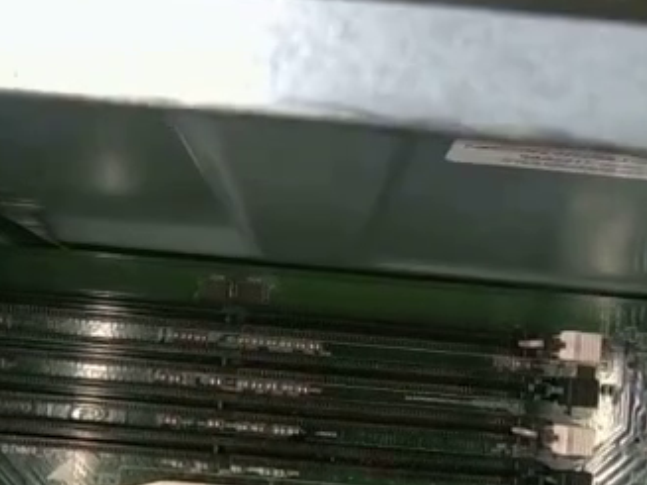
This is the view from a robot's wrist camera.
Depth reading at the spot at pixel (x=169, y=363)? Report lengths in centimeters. 18.4
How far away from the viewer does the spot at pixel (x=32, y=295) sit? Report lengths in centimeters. 18.5
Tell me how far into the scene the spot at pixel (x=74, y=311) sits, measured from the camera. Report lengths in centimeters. 18.5
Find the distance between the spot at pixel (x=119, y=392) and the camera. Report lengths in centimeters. 18.3
